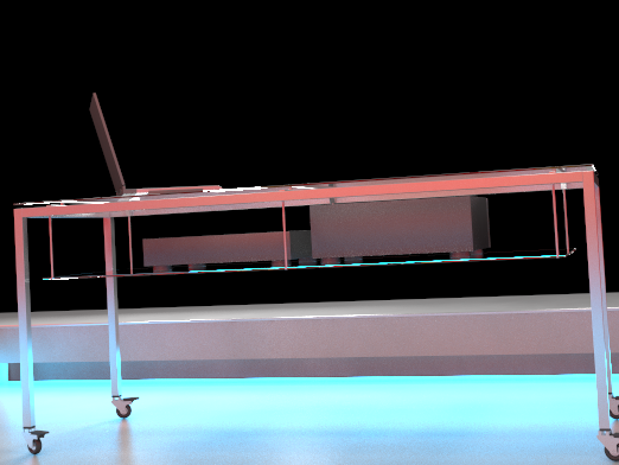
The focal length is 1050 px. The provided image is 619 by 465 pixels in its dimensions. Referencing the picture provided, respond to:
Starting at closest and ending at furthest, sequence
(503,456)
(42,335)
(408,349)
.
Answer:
(503,456)
(408,349)
(42,335)

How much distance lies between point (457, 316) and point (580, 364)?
1.63 feet

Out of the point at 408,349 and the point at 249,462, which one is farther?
the point at 408,349

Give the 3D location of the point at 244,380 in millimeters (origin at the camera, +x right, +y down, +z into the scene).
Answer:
(-255, 580, 4171)

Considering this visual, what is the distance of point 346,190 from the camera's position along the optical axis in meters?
2.63

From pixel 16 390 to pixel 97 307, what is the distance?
3.04 feet

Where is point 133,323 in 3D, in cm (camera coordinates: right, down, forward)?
(-69, 36, 415)

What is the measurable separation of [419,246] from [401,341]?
1.17 metres

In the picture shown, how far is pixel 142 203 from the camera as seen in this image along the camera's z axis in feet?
9.17

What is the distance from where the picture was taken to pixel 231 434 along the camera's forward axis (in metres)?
3.04

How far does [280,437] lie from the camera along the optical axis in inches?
117

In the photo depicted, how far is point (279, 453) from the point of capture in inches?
108

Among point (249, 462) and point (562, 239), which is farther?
point (562, 239)

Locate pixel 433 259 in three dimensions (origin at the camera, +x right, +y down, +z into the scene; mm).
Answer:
(320, 68, 2724)

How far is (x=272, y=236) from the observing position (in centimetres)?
285

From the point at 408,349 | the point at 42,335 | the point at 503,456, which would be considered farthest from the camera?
the point at 42,335

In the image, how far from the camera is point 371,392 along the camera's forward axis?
370cm

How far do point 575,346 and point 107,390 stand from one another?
176cm

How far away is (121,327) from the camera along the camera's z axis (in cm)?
417

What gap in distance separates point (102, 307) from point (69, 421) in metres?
1.70

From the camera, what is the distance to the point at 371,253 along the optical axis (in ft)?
9.11

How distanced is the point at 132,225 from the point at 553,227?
77.2 inches
